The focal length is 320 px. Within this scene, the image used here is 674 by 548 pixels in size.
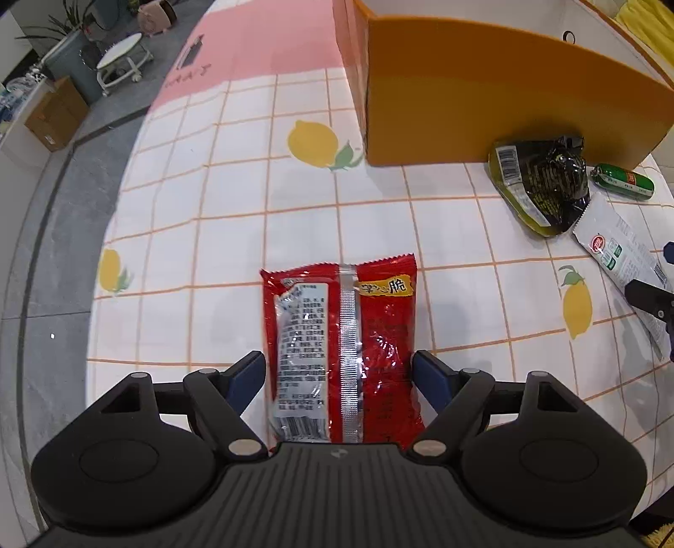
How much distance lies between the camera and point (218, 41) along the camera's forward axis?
0.294 meters

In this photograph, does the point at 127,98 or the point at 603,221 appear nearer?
the point at 603,221

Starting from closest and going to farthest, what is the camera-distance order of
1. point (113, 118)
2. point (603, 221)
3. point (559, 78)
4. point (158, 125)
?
point (559, 78), point (603, 221), point (158, 125), point (113, 118)

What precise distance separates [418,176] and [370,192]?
3.6 centimetres

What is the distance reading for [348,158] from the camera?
0.207 metres

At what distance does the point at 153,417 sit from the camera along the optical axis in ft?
0.206

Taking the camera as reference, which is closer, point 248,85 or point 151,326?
point 151,326

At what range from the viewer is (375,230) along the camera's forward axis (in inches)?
7.40

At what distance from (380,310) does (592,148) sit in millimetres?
223

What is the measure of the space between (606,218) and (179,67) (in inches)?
18.43

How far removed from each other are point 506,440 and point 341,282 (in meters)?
0.102

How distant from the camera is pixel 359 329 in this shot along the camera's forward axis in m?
0.138

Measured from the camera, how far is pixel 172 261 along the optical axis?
0.629ft

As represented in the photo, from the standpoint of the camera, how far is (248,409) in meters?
0.157

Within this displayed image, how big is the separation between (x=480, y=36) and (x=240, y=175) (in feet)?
0.585

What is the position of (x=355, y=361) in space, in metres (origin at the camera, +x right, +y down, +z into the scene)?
(0.007, 0.034, 0.133)

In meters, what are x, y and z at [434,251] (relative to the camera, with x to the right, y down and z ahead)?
(0.057, -0.018, 0.181)

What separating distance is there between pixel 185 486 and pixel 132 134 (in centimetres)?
115.2

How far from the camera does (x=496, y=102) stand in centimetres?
14.4

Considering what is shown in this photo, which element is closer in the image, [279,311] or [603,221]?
[279,311]

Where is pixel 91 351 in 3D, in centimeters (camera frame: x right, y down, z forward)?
(-18.4, 5.1, 17.7)

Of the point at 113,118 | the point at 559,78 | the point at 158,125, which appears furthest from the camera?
the point at 113,118

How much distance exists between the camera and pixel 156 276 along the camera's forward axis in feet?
0.621
